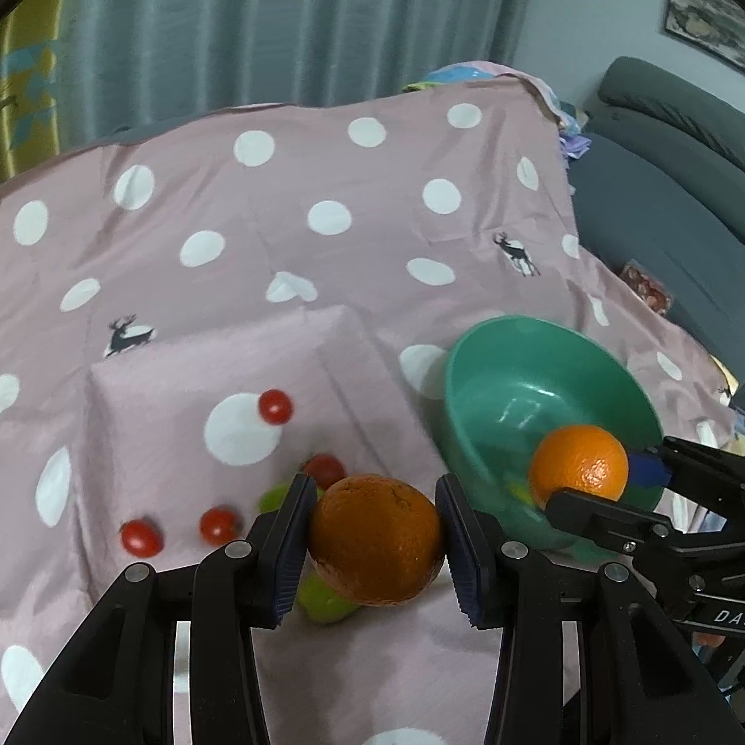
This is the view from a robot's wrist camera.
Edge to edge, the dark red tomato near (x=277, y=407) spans 3 cm.
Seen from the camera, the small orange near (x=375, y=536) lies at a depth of 9 cm.
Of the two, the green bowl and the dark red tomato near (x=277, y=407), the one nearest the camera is the dark red tomato.
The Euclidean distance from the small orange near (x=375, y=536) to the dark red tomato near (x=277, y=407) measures 21 cm.
